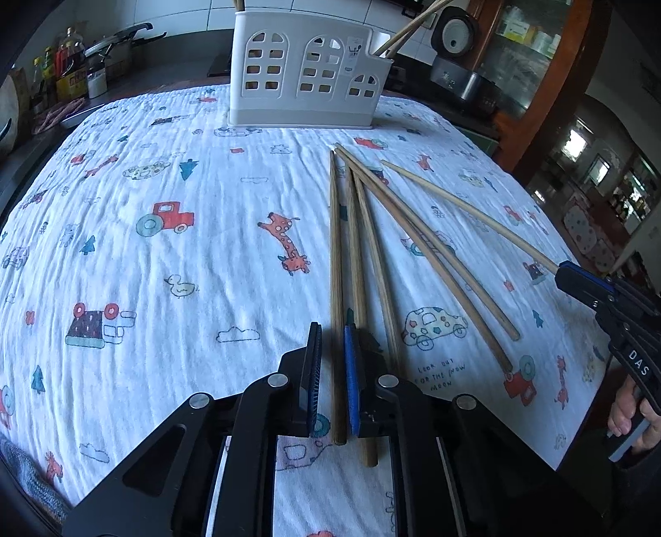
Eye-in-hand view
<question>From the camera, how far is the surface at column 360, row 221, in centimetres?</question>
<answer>Somewhere near 18.5 cm.</answer>
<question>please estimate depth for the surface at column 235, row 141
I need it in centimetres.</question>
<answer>22.4 cm or so.</answer>
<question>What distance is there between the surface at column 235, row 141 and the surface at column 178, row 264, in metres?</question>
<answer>Straight line: 0.158 m.</answer>
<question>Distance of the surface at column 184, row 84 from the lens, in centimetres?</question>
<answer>It's roughly 35.6 cm from the lens.</answer>
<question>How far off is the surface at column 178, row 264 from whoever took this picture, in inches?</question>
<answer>5.2 in, roughly.</answer>
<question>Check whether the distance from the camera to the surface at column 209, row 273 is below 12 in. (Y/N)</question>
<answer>Y</answer>
